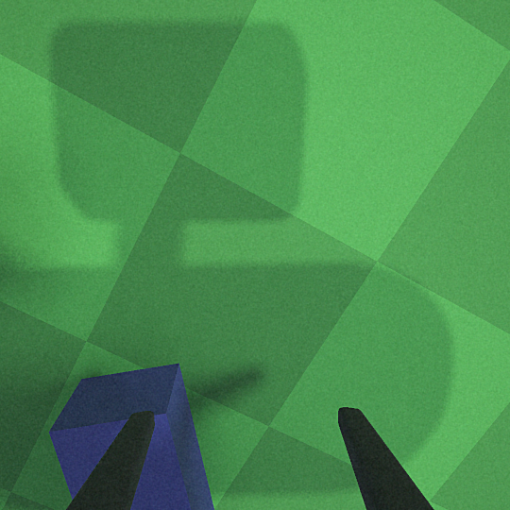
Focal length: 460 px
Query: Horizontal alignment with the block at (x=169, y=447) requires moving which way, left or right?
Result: Left, judging by the image.
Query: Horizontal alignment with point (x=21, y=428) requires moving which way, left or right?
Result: Left, judging by the image.
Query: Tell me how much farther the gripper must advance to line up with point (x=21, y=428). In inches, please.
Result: Point (x=21, y=428) is 1.2 in ahead.
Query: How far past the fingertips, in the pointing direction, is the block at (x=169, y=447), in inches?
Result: 0.3 in more.
